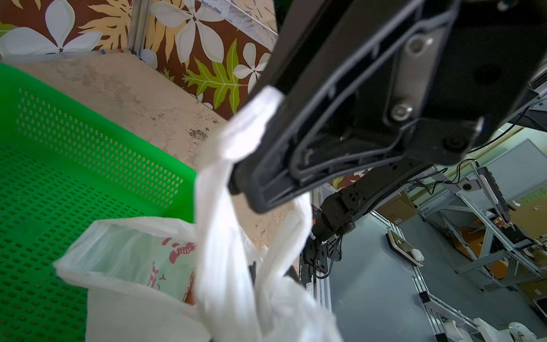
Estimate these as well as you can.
Can you tell if the point at (63, 293) is closer to the camera than the point at (103, 42)?
A: No
B: Yes
B
What's the length of the vector from the point at (231, 55) to the point at (160, 157)?
A: 92 centimeters
B: 179 centimeters
C: 47 centimeters
D: 24 centimeters
C
What's the camera depth reading for the point at (160, 157)?
A: 47 centimeters
B: 70 centimeters
C: 31 centimeters
C
Which of the point at (78, 29) and the point at (120, 58) is at the greater distance from the camera?
A: the point at (78, 29)
B: the point at (120, 58)
B
